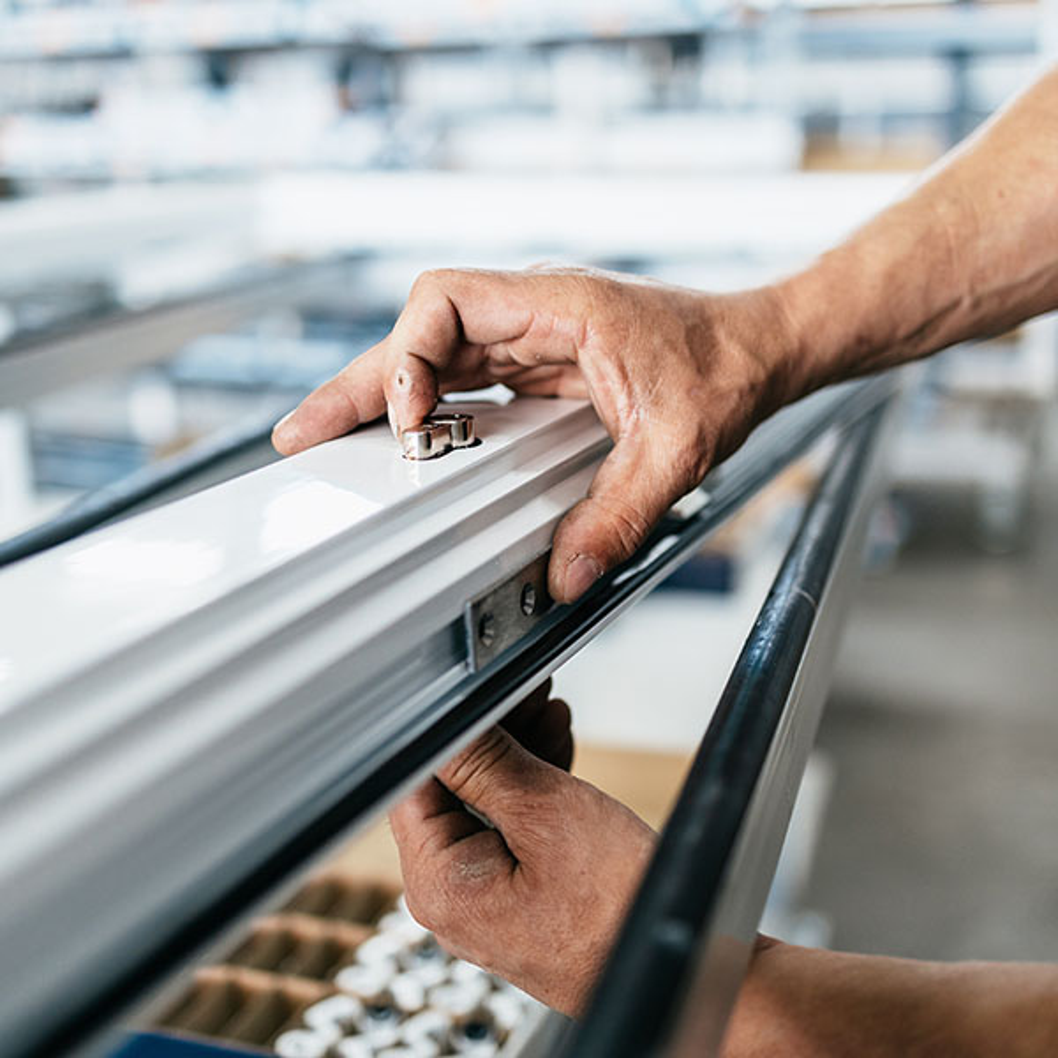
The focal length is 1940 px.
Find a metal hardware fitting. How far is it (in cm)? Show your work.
Pixel: (506, 612)
Edges: (468, 663), (549, 552)
Span in pixels = √((549 − 468)² + (663 − 552)²) = 137 px
Real span ≈ 4.2 cm
Distance = focal length × real span ÷ span in pixels = 1940 × 4.2 ÷ 137 = 59.5 cm
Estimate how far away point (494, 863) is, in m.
0.613
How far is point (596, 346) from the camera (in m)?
0.685
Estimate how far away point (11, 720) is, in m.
0.444
